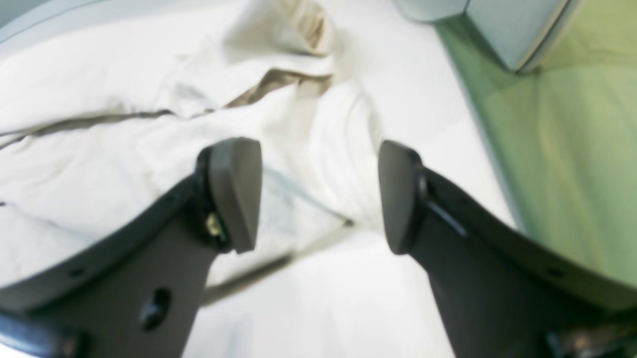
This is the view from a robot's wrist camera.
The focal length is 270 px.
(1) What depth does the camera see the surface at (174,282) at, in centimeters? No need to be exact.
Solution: 7 cm
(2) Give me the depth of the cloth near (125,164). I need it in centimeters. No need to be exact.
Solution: 26 cm
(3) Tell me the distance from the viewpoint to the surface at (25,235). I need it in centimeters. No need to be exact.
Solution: 23 cm
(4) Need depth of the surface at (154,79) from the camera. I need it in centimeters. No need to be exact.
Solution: 31 cm
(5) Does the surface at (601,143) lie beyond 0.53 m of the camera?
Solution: no
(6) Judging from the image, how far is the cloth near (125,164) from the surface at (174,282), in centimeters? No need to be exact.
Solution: 24 cm
